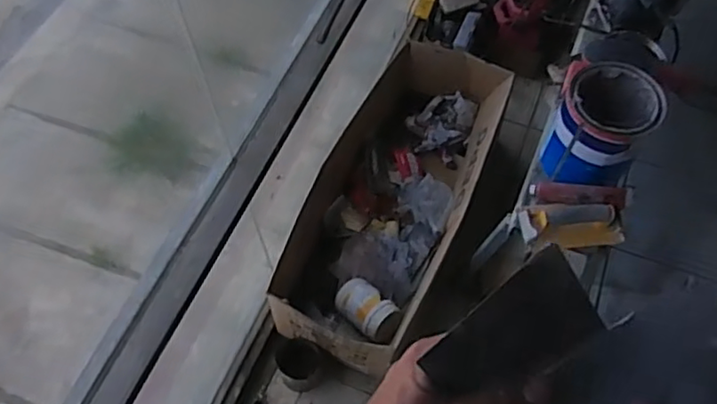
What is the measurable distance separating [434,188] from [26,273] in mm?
1533

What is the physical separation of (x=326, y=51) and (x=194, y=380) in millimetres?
823

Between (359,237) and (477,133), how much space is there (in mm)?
420

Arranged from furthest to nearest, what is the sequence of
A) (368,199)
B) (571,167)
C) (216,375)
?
(368,199) → (216,375) → (571,167)

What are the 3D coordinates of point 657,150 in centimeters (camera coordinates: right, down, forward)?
(80.1, -13.7, 165.7)

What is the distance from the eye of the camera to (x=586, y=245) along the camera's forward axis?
46.09 inches

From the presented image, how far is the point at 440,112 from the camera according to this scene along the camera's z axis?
169.3 centimetres

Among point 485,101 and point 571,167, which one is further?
point 485,101

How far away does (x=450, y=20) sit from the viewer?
1.91 metres

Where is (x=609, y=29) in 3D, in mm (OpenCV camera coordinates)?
(581, -398, 1431)

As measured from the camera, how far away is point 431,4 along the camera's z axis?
199.4 cm

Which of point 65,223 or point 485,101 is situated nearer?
point 485,101

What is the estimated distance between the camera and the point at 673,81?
125.3cm

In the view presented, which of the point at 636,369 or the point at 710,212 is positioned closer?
the point at 636,369

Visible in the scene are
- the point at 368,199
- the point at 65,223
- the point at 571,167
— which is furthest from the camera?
the point at 65,223

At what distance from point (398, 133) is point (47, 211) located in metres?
1.44

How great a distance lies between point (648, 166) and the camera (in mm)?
1657

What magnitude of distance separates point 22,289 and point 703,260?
2.16 meters

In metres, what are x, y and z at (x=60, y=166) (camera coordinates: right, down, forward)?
(-1.160, -0.137, 2.407)

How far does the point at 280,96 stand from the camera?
113.9cm

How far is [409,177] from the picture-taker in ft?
5.38

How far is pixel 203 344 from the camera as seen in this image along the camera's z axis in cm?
150.3

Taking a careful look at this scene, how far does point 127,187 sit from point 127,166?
0.08m
